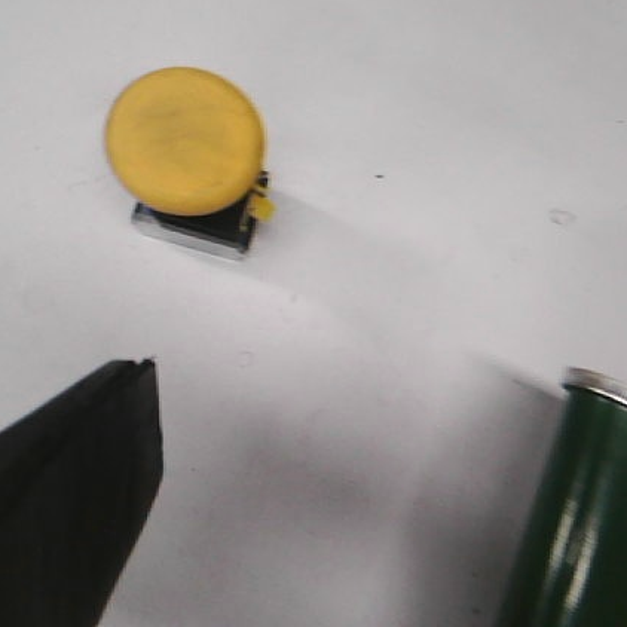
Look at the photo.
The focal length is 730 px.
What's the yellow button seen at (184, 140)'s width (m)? 0.037 meters
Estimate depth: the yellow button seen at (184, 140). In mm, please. 181 millimeters
